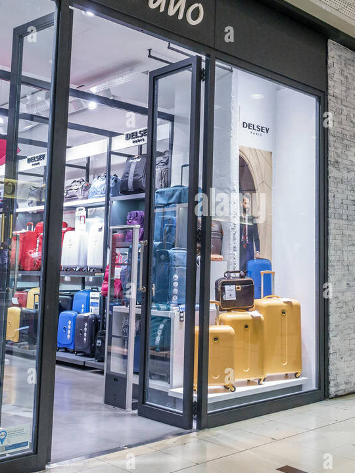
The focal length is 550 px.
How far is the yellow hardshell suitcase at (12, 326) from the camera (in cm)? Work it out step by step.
Edges: (14, 306), (12, 341)
True size ≈ 21.6 cm
Size in pixels = √((14 − 12)² + (341 − 306)²) = 35 px
Distance from the camera = focal length × true size ÷ size in pixels = 550 × 21.6 ÷ 35 = 339.4 cm
